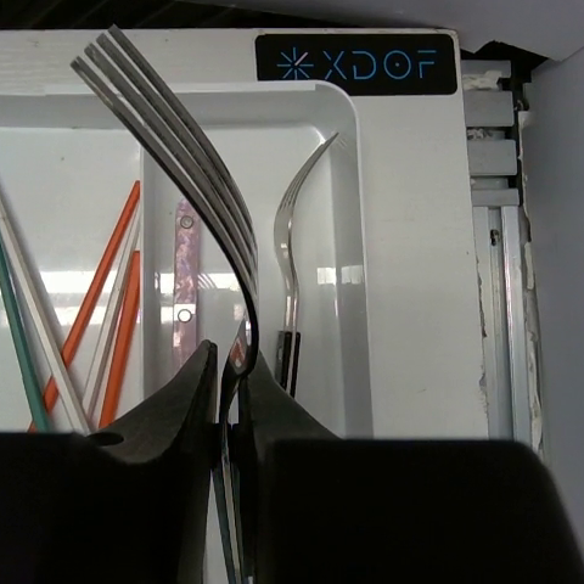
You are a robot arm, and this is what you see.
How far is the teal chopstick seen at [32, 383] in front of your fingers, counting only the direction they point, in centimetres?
Approx. 2.9 cm.
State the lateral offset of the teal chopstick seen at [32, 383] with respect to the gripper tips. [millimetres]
97 mm to the left, approximately.
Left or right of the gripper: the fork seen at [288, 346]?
Right, judging by the image.
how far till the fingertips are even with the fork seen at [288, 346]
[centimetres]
Roughly 5.3 cm.
